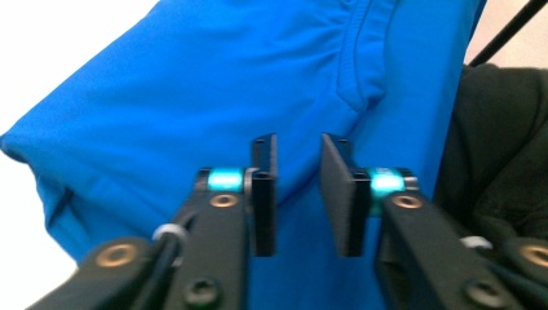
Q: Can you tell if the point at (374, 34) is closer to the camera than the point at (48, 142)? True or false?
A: False
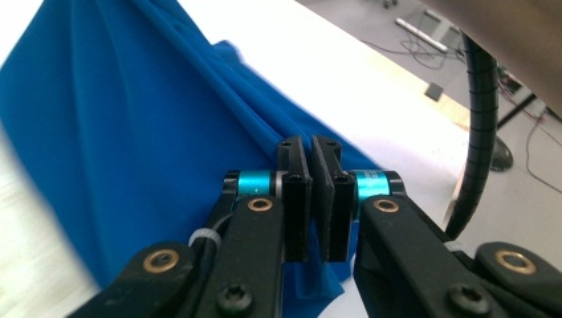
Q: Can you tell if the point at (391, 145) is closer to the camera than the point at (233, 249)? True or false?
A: False
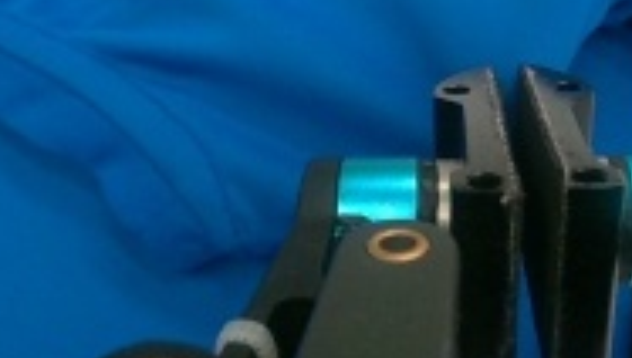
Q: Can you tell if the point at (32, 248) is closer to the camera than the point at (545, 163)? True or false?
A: False
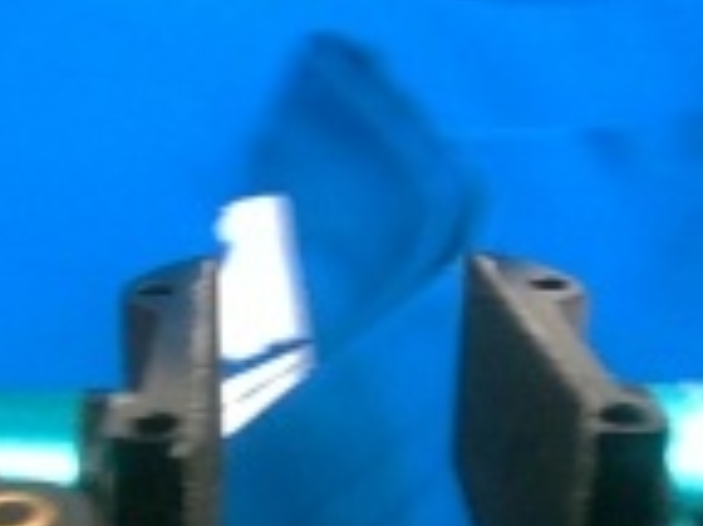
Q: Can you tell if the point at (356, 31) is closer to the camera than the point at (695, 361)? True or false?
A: False
